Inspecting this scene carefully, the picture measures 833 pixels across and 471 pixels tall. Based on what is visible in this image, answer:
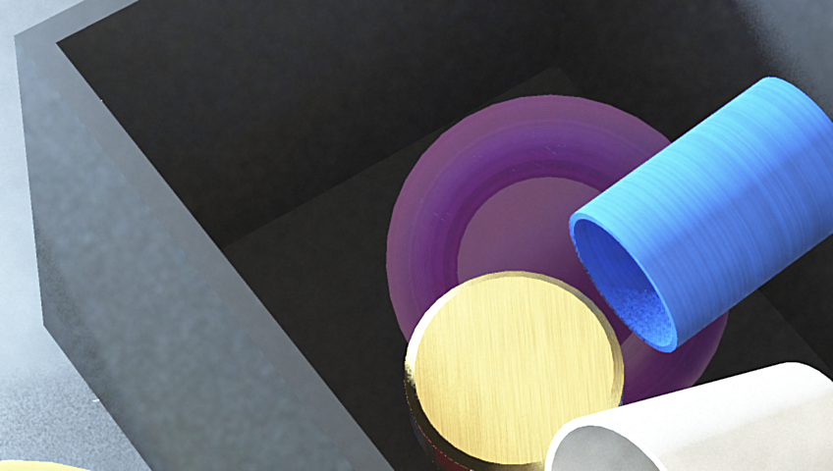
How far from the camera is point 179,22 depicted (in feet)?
3.918

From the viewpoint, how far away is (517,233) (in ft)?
4.137

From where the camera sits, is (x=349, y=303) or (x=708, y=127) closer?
(x=708, y=127)

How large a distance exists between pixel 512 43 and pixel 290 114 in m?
0.136

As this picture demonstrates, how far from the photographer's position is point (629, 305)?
1.212 metres

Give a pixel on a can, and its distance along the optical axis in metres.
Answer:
(508, 371), 1.117 metres

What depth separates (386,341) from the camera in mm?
1336

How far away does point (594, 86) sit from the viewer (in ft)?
4.612

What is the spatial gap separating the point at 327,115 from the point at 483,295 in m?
0.224

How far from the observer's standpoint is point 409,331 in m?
1.228

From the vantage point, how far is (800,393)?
108.5 centimetres

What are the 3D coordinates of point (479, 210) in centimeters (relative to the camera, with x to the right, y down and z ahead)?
(2.8, -1.1, 126.0)

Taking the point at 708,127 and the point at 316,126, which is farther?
the point at 316,126

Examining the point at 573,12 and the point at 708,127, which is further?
the point at 573,12

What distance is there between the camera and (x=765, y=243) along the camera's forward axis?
3.831 feet

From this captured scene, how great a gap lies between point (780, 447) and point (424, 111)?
14.64 inches

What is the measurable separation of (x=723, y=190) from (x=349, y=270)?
251mm

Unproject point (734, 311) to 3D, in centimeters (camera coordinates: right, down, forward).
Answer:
(14.9, 3.6, 135.6)
